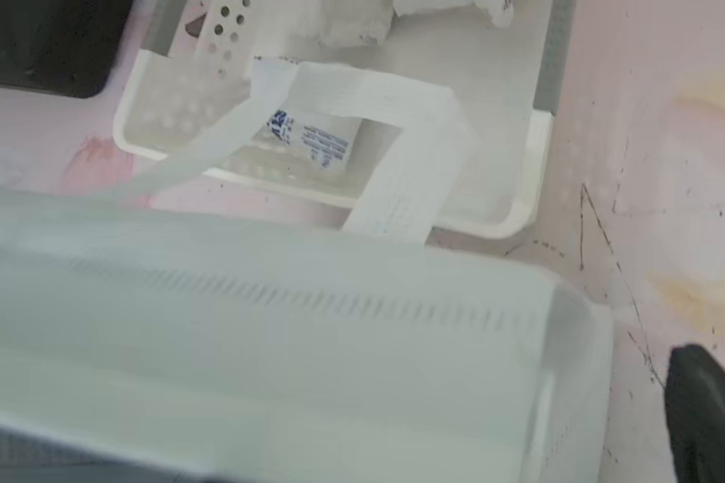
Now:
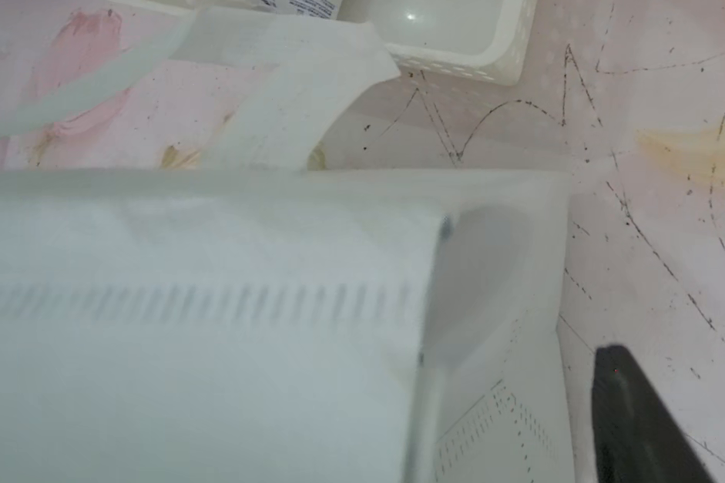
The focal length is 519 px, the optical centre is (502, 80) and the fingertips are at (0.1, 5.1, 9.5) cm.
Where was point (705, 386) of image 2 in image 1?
out of view
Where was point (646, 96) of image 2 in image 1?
[666, 240]
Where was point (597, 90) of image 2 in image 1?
[615, 232]
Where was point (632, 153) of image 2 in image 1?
[653, 302]
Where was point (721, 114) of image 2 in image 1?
out of view
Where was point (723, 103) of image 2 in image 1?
out of view
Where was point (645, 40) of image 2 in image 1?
[661, 180]
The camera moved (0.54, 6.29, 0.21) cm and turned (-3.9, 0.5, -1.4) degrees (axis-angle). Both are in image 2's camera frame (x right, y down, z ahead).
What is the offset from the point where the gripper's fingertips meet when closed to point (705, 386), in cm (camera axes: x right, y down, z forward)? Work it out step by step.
Match in image 1: out of view, so can't triangulate
Estimated depth ~ 28.0 cm
Right of the camera ~ 11.0 cm
Down from the camera ~ 15.5 cm
From the fingertips = (right, down, depth) - fingertips = (11.0, 15.5, 28.0) - (0.1, 5.1, 9.5) = (10.9, 10.4, 18.5) cm
If I closed now, would that point be between the fingertips? no
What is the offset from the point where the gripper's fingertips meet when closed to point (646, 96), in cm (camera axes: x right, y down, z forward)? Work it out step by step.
Match in image 1: (666, 240)
Lens distortion: small, but non-square pixels can throw off triangulation
Estimated depth ~ 32.2 cm
Right of the camera = (x - centre x) * depth / focal length = (646 - 502) * 32.2 / 519 = 8.9 cm
Down from the camera = (y - centre y) * depth / focal length = (96 - 80) * 32.2 / 519 = 1.0 cm
From the fingertips = (right, down, depth) - fingertips = (8.9, 1.0, 32.2) - (0.1, 5.1, 9.5) = (8.8, -4.1, 22.7) cm
If I closed now, would that point be between the fingertips? no
